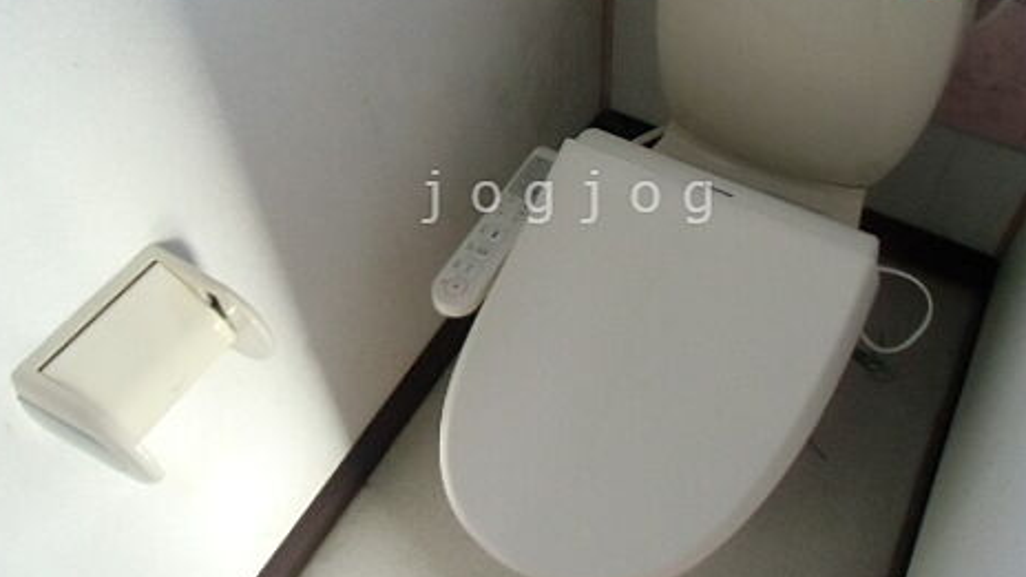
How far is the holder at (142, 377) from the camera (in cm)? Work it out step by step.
Opposite edges: (208, 275), (67, 437)
True size ≈ 17.9 cm
Size in the image = √((208 − 67)² + (437 − 275)²) = 215 px
Focal length ≈ 980 px
Depth = focal length × true size ÷ size in the image = 980 × 17.9 ÷ 215 = 81.6 cm
